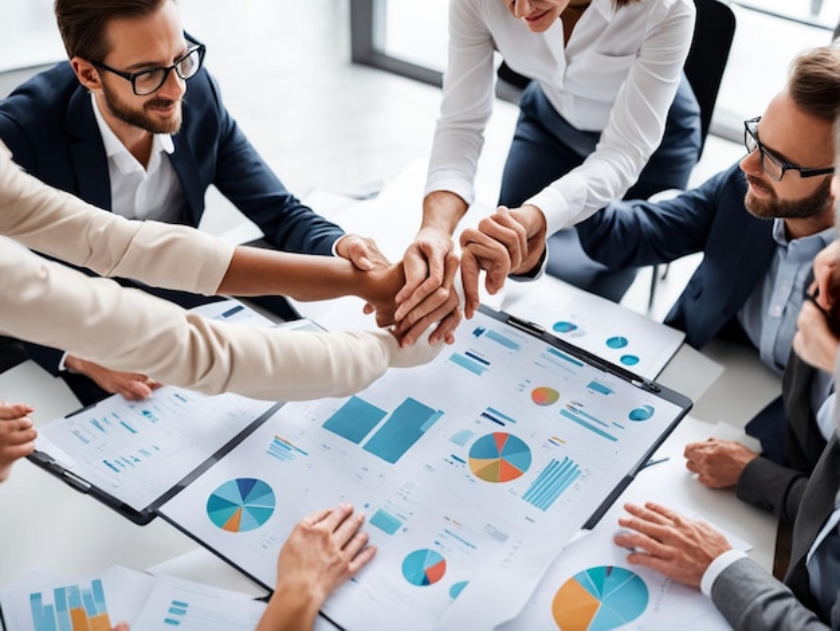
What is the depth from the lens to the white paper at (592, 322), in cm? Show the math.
Edge pixels: (506, 283), (670, 361)
Actual size across the view ~ 35.7 cm
Size in pixels = sqrt((670 - 506)**2 + (361 - 283)**2) = 182 px
Focal length ~ 910 px
Depth = focal length * actual size / size in pixels = 910 * 35.7 / 182 = 178.5 cm
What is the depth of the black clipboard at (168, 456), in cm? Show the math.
Edge pixels: (29, 459), (278, 405)
Actual size across the view ~ 39.3 cm
Size in pixels = sqrt((278 - 29)**2 + (459 - 405)**2) = 255 px
Depth = focal length * actual size / size in pixels = 910 * 39.3 / 255 = 140.2 cm
